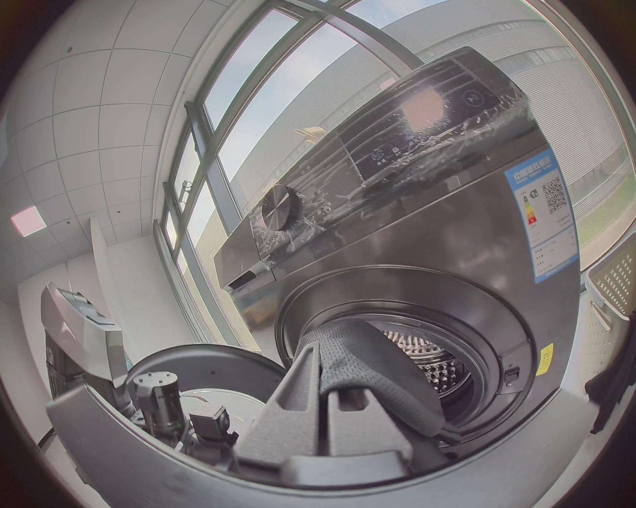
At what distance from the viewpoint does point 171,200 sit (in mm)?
2201

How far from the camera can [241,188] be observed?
4.288 feet

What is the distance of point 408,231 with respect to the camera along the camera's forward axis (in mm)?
152

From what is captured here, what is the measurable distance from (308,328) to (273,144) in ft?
3.920

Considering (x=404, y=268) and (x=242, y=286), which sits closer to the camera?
(x=404, y=268)

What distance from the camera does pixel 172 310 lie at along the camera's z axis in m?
2.685

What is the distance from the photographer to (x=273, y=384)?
29.3 centimetres

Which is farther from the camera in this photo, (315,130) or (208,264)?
(208,264)

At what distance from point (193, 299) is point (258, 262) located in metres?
3.699

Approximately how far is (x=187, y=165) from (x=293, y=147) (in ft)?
5.849

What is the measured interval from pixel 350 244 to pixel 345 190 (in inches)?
2.29

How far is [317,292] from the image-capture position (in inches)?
9.56

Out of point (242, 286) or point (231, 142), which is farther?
point (231, 142)

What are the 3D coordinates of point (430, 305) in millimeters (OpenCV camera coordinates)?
(124, 57, 166)

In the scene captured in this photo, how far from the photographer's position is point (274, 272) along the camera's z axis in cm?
26.7

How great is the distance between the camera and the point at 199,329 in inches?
110.25

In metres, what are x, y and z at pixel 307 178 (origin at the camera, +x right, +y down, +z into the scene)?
(-0.013, -0.091, 0.195)
